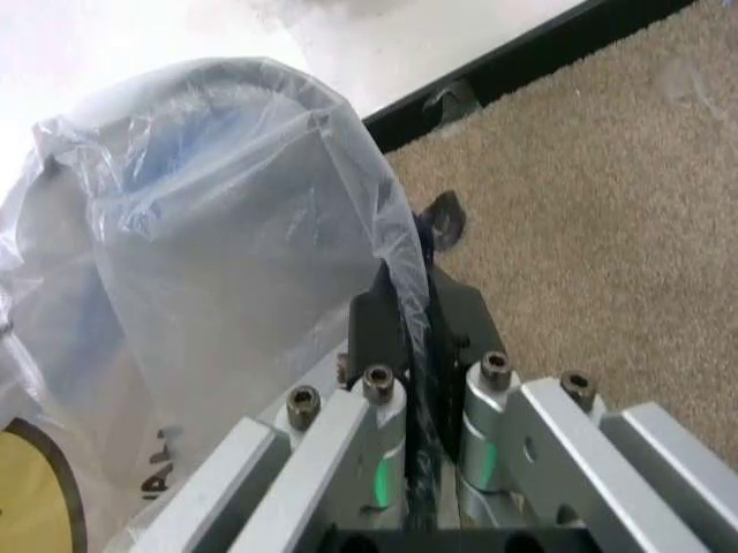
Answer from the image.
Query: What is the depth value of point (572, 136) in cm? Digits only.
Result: 40.6
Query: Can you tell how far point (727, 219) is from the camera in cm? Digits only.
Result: 31.1
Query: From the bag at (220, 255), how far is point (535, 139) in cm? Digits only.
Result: 38.8
